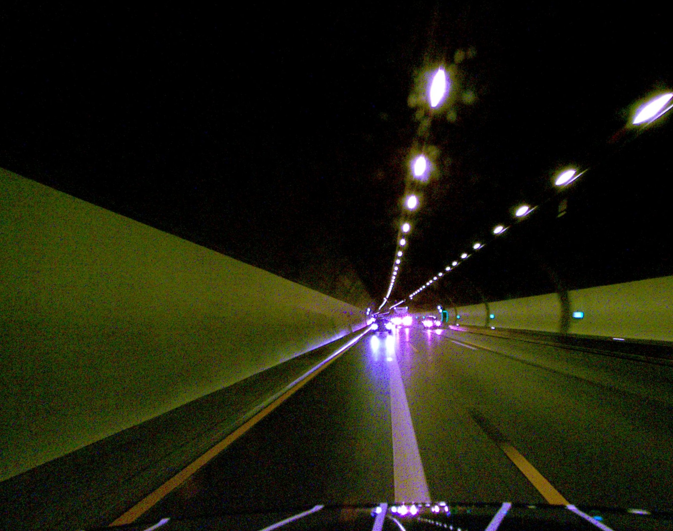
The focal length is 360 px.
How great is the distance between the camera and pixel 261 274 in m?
11.3

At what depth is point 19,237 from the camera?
4366 millimetres

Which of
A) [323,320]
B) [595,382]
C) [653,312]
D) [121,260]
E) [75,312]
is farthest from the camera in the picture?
[323,320]

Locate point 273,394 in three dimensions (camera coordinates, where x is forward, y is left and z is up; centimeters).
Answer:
(781, 133, -281)

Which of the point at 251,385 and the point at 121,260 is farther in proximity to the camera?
the point at 251,385

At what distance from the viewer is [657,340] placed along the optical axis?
15.0 metres

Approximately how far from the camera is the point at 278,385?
8.90 meters

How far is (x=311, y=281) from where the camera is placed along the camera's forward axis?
1751 cm

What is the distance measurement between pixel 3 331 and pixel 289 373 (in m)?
7.36

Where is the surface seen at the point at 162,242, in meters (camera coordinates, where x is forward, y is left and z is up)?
(6.63, 2.82, 0.32)

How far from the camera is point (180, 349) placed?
703 cm

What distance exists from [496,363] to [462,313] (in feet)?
163

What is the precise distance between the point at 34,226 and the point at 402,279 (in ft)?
192

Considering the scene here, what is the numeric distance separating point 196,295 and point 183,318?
0.66 m

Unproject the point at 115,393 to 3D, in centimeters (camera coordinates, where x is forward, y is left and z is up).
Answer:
(527, 300, -179)

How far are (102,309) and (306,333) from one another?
1194cm

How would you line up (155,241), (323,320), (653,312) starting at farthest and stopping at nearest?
(323,320) > (653,312) > (155,241)

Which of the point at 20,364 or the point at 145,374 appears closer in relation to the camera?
the point at 20,364

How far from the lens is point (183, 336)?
7.19 metres

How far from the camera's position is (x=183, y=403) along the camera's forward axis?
258 inches

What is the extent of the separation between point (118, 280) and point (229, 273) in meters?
3.54

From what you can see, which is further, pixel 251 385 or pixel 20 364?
pixel 251 385

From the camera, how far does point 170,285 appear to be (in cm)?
696
